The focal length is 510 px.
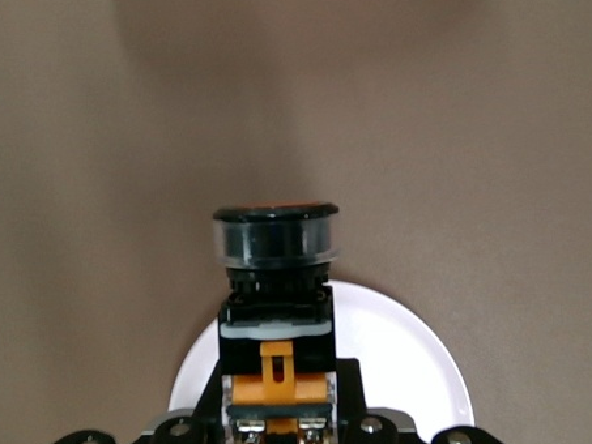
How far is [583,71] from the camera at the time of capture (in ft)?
1.048

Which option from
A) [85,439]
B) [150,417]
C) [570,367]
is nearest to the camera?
[85,439]

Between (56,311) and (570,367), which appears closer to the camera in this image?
(570,367)

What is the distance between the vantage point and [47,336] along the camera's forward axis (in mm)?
343

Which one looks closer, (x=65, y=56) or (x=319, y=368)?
(x=319, y=368)

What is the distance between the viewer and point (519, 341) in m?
0.315

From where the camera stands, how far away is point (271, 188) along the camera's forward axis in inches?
13.17

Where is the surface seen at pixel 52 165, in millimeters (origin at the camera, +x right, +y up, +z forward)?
(-164, 39, 349)

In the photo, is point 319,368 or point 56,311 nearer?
point 319,368

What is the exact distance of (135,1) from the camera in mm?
349

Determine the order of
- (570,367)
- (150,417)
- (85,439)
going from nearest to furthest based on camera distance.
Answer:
(85,439)
(570,367)
(150,417)

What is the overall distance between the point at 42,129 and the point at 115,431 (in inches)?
8.14

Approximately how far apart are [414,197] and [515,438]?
0.163 metres

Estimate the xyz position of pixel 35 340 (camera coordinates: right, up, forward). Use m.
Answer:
(-0.171, -0.078, 0.343)

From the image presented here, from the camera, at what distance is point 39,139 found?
0.350 m

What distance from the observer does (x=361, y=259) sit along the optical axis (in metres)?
0.327

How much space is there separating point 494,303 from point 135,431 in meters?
0.244

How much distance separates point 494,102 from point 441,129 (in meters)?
0.040

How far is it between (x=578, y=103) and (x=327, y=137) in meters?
0.167

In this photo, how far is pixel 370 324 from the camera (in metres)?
0.313

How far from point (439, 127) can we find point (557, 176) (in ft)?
0.270

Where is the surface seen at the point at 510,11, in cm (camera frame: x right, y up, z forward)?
(14.4, 14.2, 32.6)

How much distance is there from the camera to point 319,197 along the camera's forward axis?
0.331 m
